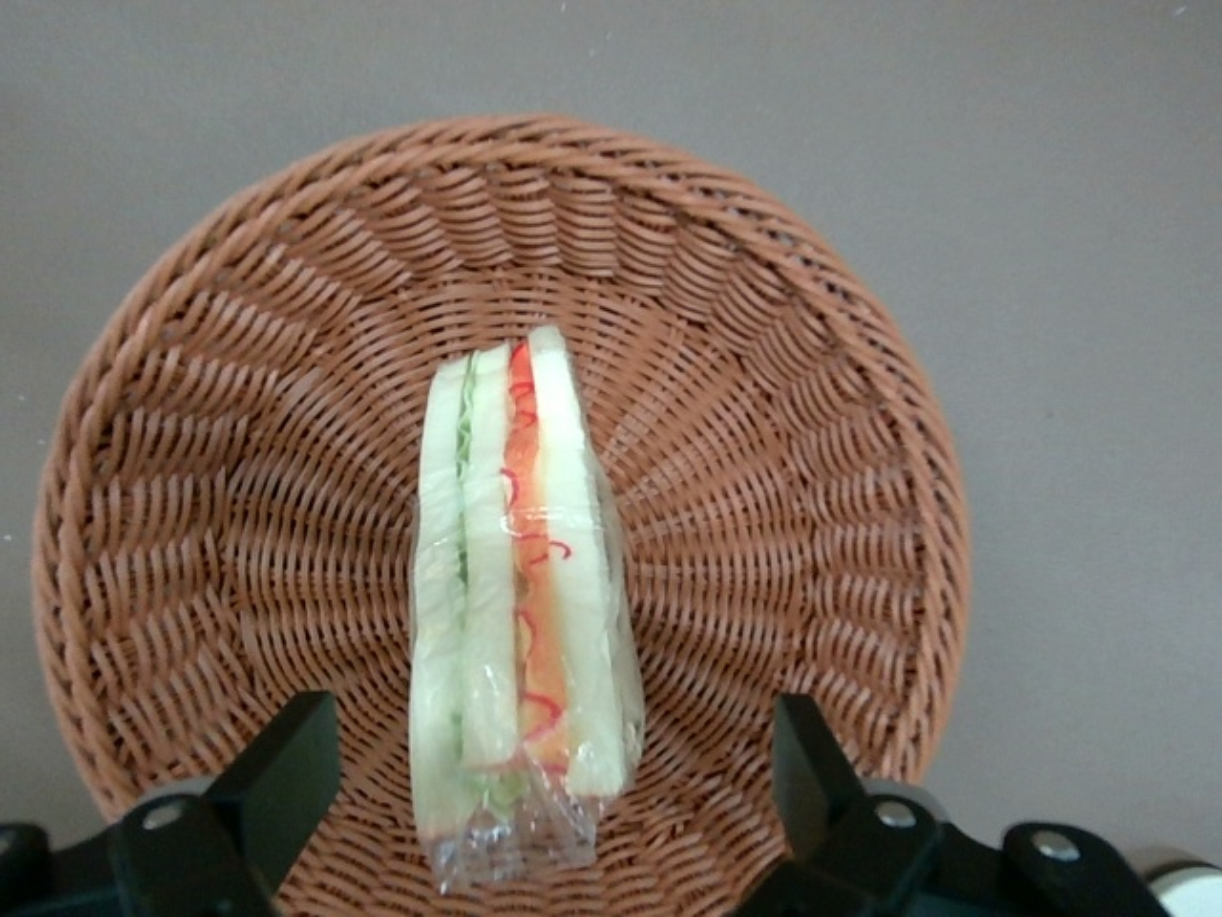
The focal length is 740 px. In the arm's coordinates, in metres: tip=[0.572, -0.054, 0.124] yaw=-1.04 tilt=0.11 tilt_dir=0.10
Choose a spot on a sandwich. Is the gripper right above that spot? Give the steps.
Sandwich: at (520, 612)
Where the gripper would land: (561, 695)
Error right in the image ≈ -0.011 m
Error up in the image ≈ 0.016 m
Image right, in the arm's axes = (cos(yaw), sin(yaw)) = (cos(-1.04), sin(-1.04)) = (0.506, -0.862)
Image up, in the arm's axes = (-sin(yaw), cos(yaw)) = (0.862, 0.506)
Move = error right * image right + error up * image up = -0.011 * (0.506, -0.862) + 0.016 * (0.862, 0.506) = (0.008, 0.018) m
Goal = tip + move = (0.572, -0.054) + (0.008, 0.018) = (0.580, -0.036) m
Length of the move = sqrt(0.008^2 + 0.018^2) = 0.01970 m
Lined up (within 0.02 m)? 0.01970 < 0.02, so yes
